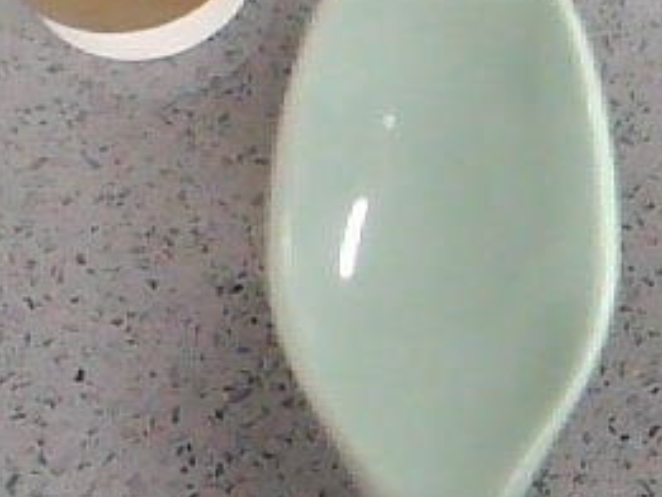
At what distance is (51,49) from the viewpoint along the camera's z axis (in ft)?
1.019

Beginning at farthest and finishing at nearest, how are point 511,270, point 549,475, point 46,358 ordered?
point 46,358
point 549,475
point 511,270

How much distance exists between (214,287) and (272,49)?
6.1 centimetres

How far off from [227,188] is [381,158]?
0.164 metres

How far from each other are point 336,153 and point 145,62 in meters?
0.185

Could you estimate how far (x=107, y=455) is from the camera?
10.67 inches

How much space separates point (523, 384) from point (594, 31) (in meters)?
0.192

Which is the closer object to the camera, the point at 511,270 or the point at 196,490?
the point at 511,270

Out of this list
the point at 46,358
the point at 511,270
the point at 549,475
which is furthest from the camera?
the point at 46,358

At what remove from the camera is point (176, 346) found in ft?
0.913

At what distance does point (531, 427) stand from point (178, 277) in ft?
0.575

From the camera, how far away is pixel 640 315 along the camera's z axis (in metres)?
0.268

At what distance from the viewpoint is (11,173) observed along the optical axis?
0.980 ft

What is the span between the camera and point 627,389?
0.262 meters

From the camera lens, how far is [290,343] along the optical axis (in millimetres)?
128

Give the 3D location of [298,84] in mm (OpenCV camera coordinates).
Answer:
(-3, -17, 133)

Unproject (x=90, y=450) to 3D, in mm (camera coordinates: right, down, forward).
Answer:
(-51, 43, 272)

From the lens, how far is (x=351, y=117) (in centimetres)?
13.1

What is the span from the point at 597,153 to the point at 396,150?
0.067 feet

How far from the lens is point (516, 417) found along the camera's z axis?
4.65 inches

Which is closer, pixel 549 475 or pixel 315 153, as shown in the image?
pixel 315 153

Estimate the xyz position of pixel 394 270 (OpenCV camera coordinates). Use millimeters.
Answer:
(6, 2, 126)
